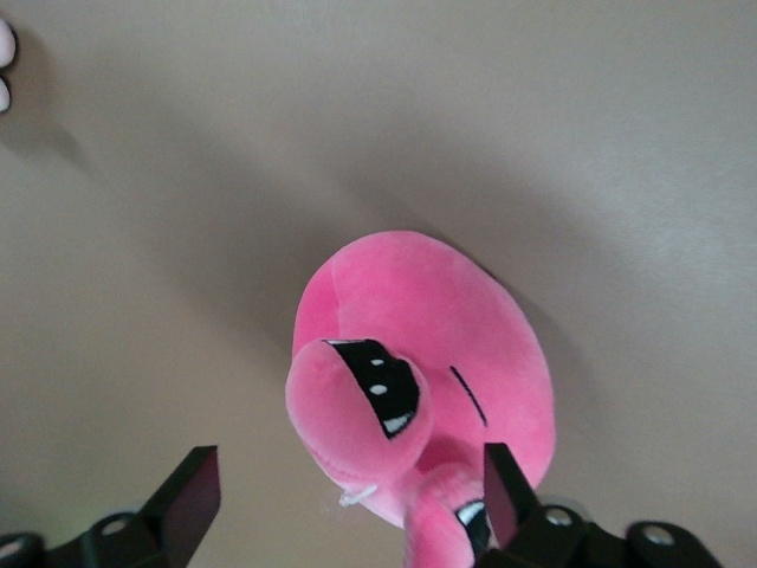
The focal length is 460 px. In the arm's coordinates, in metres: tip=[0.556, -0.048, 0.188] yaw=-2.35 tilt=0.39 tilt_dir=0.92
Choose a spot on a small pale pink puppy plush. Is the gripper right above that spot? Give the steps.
Small pale pink puppy plush: at (419, 367)
Going straight down, the gripper lands at: (384, 414)
Offset right in the picture ≈ 0.003 m
Offset up in the picture ≈ 0.007 m
Picture right, in the arm's axes = (cos(yaw), sin(yaw)) = (cos(-2.35), sin(-2.35)) = (-0.703, -0.711)
Picture up, in the arm's axes = (-sin(yaw), cos(yaw)) = (0.711, -0.703)
Move = offset right × picture right + offset up × picture up = 0.003 × (-0.703, -0.711) + 0.007 × (0.711, -0.703) = (0.003, -0.007) m
Goal = tip + move = (0.556, -0.048) + (0.003, -0.007) = (0.559, -0.055) m
Distance to move = √(0.003² + (-0.007)²) = 0.008 m
Lined up (within 0.02 m)? 0.008 < 0.02, so yes
